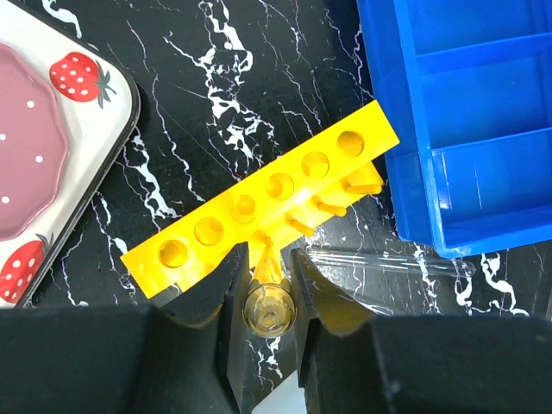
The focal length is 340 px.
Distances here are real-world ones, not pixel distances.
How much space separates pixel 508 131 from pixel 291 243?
10.32 inches

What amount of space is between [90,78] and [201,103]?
108 millimetres

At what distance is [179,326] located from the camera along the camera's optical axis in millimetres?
42

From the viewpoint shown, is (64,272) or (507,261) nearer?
(64,272)

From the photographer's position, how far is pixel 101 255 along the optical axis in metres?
0.336

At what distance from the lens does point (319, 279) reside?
103 mm

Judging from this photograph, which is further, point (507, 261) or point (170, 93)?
point (507, 261)

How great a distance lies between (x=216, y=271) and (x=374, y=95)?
29.6 cm

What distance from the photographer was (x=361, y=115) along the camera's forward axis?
25.7cm

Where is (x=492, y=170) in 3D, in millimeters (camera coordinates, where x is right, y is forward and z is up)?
(230, 356, 43)

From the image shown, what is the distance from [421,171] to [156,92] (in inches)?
10.25

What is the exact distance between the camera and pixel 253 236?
0.925ft

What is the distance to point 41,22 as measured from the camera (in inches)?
12.15

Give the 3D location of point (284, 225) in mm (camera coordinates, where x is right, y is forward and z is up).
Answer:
(7, 320, -15)

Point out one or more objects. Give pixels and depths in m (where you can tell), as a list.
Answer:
- thin clear test tube (268,309)
- yellow holed rack (267,198): 0.258 m

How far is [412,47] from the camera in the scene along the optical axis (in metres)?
0.265

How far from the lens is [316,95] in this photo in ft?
1.137

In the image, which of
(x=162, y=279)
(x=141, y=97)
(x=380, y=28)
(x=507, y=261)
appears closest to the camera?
(x=162, y=279)
